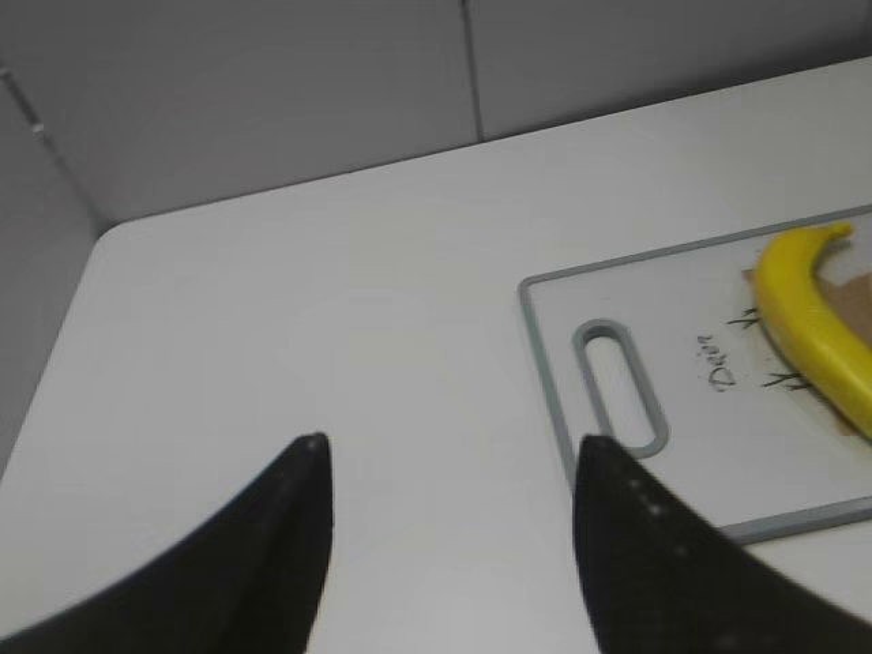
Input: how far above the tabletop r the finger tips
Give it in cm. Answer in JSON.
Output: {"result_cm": 27.0}
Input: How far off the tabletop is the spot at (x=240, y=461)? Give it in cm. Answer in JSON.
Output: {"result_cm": 0.0}
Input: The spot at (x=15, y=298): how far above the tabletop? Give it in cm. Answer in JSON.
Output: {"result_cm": 5.7}
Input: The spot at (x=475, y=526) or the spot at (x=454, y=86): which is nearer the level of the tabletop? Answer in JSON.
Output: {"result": "spot at (x=475, y=526)"}
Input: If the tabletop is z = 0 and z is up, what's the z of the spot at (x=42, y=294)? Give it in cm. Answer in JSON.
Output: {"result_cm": 3.4}
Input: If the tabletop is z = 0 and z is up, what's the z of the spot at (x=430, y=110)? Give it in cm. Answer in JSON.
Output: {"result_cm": 4.3}
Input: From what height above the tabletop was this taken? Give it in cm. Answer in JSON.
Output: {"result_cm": 37.8}
